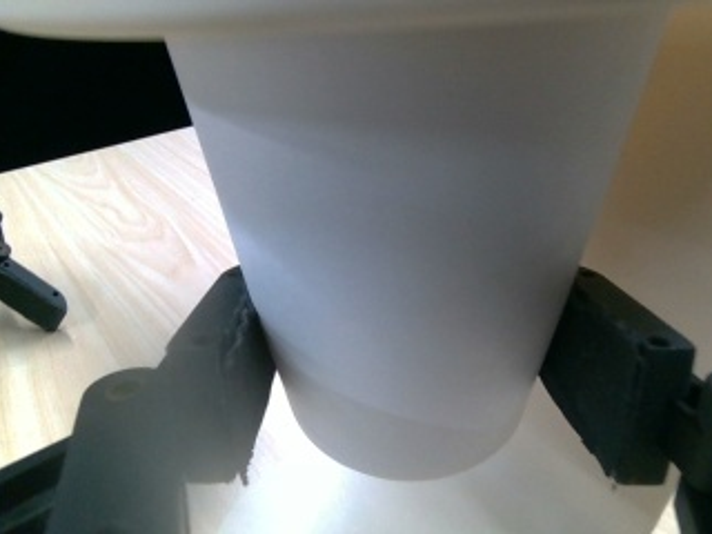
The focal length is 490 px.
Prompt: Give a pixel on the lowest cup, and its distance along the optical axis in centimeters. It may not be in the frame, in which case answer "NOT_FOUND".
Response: (414, 290), 6 centimeters

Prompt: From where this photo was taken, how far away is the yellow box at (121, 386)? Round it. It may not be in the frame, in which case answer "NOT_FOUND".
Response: NOT_FOUND

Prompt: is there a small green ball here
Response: No

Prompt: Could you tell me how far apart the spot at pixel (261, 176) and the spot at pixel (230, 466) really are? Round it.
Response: 5 centimeters

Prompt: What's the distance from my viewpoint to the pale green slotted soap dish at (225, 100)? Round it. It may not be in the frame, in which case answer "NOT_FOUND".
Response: NOT_FOUND

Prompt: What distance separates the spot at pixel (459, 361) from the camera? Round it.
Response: 7 centimeters

